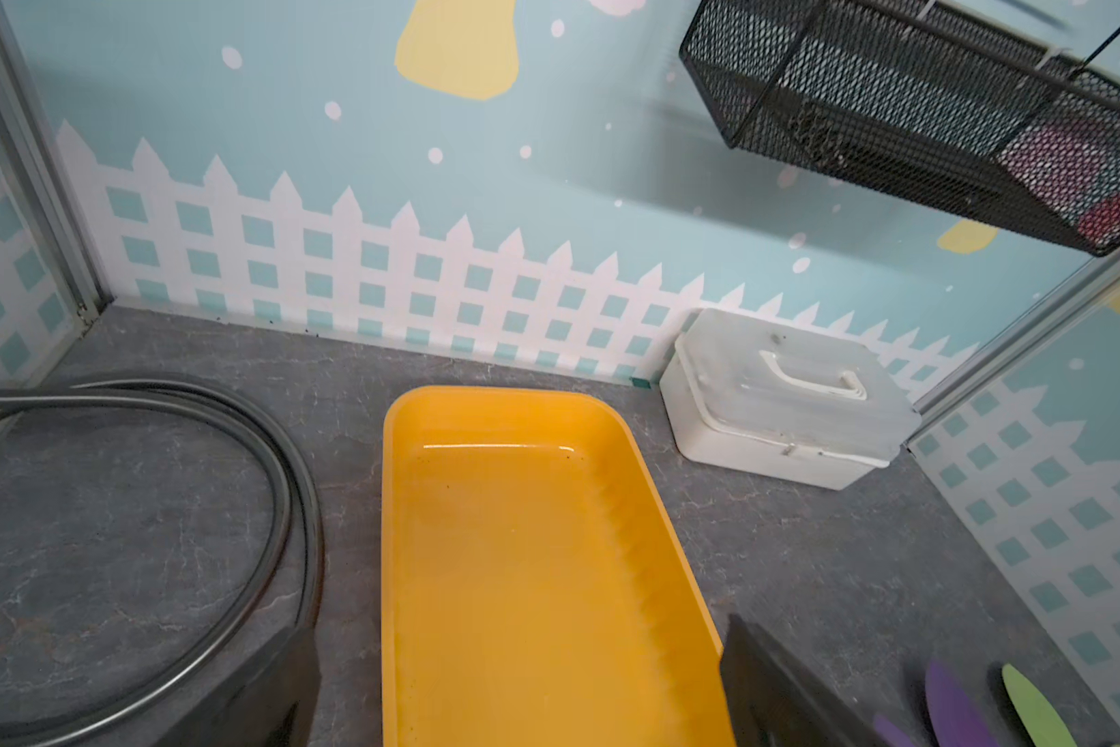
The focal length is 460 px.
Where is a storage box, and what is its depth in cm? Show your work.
Pixel: (786, 402)
Opposite edges: (773, 476), (806, 330)
Span in the image = √((806 - 773)² + (476 - 330)²) = 150 px
Real span ≈ 17.9 cm
Distance = focal length × real span / span in the image = 460 × 17.9 / 150 = 54.9 cm
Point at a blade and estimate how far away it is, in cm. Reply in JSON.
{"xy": [1040, 718], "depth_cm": 46.7}
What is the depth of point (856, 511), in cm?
60.3
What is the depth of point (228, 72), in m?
0.395
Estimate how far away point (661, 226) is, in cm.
52.5
